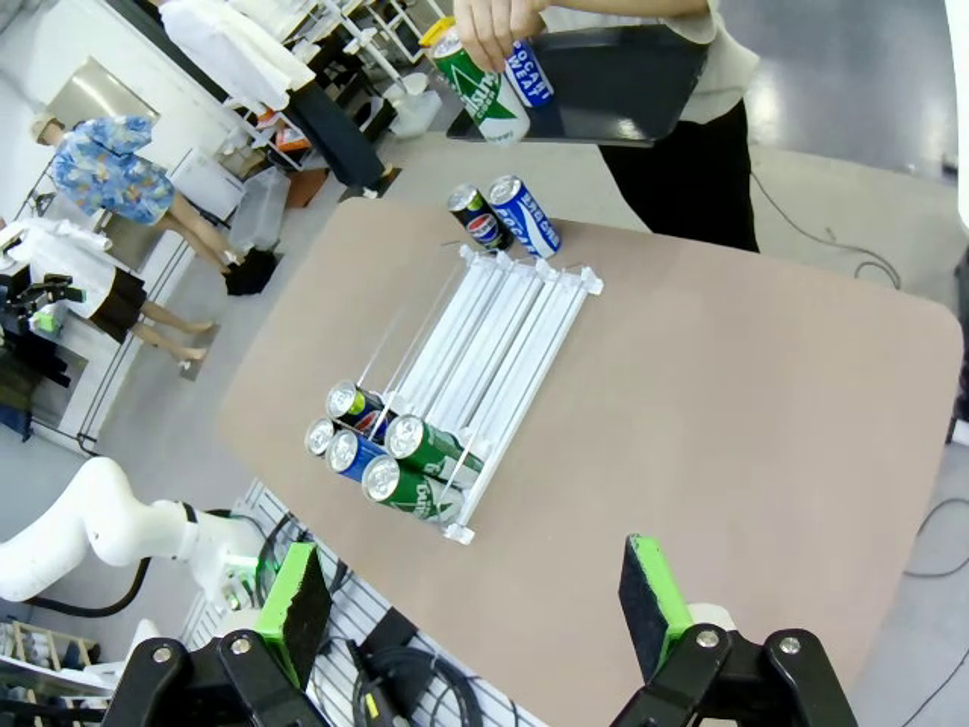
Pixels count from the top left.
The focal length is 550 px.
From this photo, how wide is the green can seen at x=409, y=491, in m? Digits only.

0.044

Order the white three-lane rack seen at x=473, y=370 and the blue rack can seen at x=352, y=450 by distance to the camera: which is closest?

blue rack can

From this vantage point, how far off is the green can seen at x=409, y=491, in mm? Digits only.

586

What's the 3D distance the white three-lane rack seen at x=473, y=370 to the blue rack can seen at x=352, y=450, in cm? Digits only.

21.6

